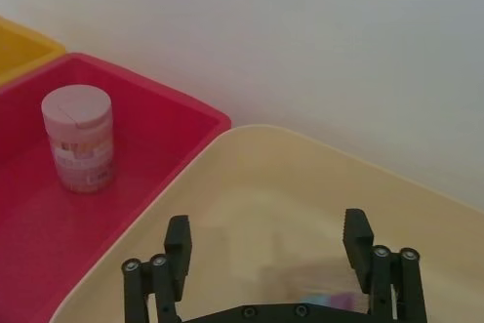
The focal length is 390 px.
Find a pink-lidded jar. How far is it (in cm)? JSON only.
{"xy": [75, 109], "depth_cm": 28.5}
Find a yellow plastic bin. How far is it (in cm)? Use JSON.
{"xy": [6, 50], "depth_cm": 39.4}
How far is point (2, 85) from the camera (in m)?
0.312
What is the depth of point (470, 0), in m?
0.262
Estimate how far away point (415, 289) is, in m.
0.137
